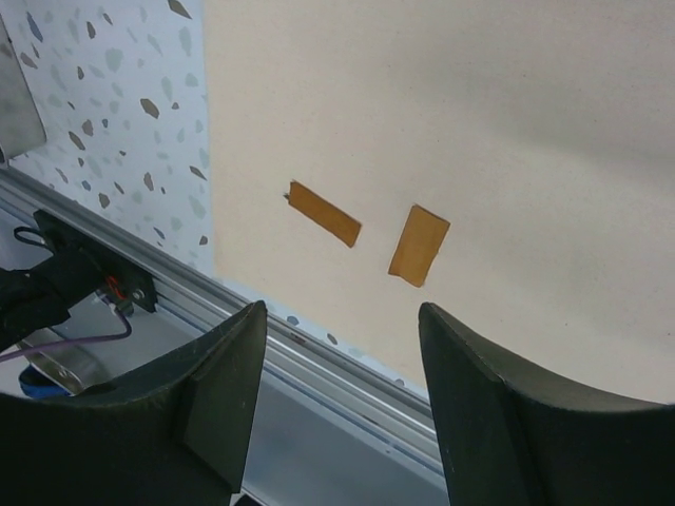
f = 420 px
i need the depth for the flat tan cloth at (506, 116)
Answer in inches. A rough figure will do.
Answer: 8in or so.
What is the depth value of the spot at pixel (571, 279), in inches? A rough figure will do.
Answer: 9in, roughly.
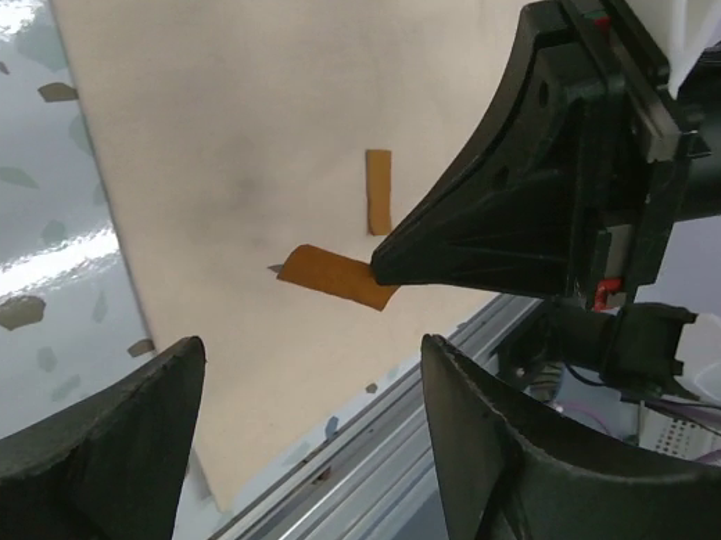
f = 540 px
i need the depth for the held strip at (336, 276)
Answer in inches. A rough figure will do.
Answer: 9in or so.
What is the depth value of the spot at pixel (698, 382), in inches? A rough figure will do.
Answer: 18in, roughly.
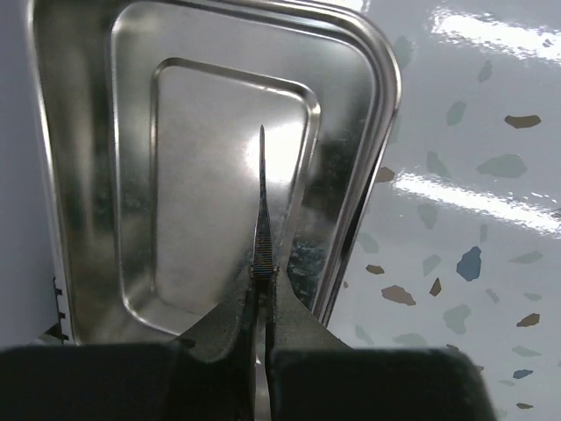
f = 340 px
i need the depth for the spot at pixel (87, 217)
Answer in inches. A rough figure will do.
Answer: 8in or so.
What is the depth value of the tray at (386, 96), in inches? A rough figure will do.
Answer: 6in, roughly.
